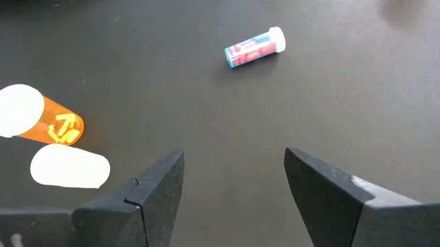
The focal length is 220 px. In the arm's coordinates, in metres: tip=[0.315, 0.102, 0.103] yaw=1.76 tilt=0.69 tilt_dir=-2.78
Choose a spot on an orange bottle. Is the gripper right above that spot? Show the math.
Orange bottle: at (45, 122)
Where the gripper would land: (245, 178)
Offset right in the image ≈ -0.175 m
Offset up in the image ≈ 0.045 m
Image right, in the arm's axes = (cos(yaw), sin(yaw)) = (cos(1.76), sin(1.76)) = (-0.188, 0.982)
Image up, in the arm's axes = (-sin(yaw), cos(yaw)) = (-0.982, -0.188)
Move = offset right × image right + offset up × image up = -0.175 × (-0.188, 0.982) + 0.045 × (-0.982, -0.188) = (-0.011, -0.180) m
New position = tip + move = (0.315, 0.102) + (-0.011, -0.180) = (0.304, -0.078) m
Length of the move = √((-0.011)² + (-0.180)²) = 0.180 m
Lined up (within 0.02 m)? 0.180 ≥ 0.02, so no
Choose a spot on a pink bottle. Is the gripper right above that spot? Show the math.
Pink bottle: at (254, 48)
Where the gripper would land: (245, 178)
Offset right in the image ≈ 0.014 m
Offset up in the image ≈ 0.136 m
Image right, in the arm's axes = (cos(yaw), sin(yaw)) = (cos(1.76), sin(1.76)) = (-0.188, 0.982)
Image up, in the arm's axes = (-sin(yaw), cos(yaw)) = (-0.982, -0.188)
Move = offset right × image right + offset up × image up = 0.014 × (-0.188, 0.982) + 0.136 × (-0.982, -0.188) = (-0.136, -0.012) m
New position = tip + move = (0.315, 0.102) + (-0.136, -0.012) = (0.179, 0.090) m
Length of the move = √((-0.136)² + (-0.012)²) = 0.137 m
Lined up (within 0.02 m)? 0.137 ≥ 0.02, so no
